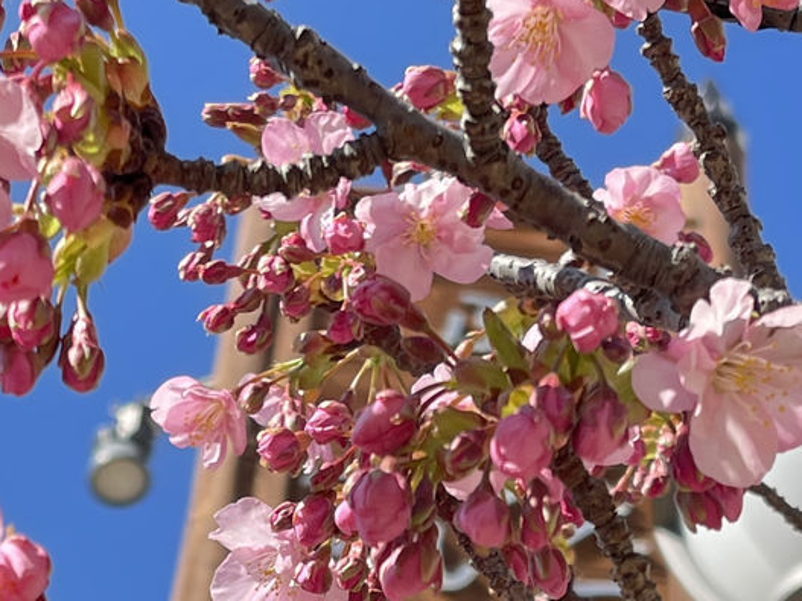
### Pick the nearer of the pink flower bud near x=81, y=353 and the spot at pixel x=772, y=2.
pink flower bud near x=81, y=353

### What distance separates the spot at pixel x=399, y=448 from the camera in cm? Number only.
34.5

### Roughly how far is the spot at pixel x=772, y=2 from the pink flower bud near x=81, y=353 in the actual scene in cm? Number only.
19.6

